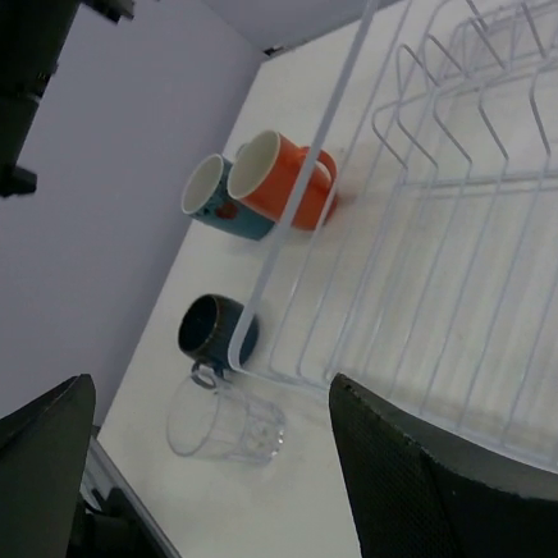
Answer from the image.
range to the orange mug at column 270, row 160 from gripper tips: 17.3 inches.
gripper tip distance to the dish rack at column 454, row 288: 12.4 inches.
